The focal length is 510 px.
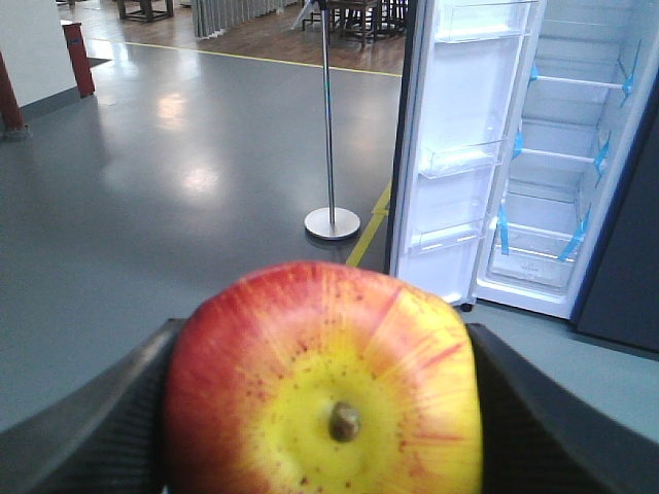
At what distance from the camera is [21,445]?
0.069 metres

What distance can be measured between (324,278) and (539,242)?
74.88 inches

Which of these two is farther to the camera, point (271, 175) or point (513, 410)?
point (271, 175)

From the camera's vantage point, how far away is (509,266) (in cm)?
194.5

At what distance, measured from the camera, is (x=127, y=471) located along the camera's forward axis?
0.083 metres

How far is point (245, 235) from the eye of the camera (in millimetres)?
2429

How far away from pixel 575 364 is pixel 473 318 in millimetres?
364

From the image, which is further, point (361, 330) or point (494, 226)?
point (494, 226)

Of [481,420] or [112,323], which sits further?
[112,323]

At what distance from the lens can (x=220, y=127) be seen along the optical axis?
360.7cm

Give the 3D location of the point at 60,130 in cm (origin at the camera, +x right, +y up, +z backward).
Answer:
(-182.6, 69.1, -350.9)

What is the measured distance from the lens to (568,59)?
1870mm

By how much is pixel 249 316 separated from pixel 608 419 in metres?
0.063

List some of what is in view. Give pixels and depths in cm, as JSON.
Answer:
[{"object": "fridge", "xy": [566, 175], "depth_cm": 208.2}, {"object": "red apple", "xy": [324, 386], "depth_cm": 9.5}]

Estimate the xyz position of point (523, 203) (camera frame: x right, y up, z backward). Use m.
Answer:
(0.808, 0.115, -2.106)

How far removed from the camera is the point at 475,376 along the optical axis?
0.100 metres

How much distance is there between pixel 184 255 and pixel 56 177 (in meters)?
1.186

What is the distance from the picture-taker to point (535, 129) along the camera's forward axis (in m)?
2.039
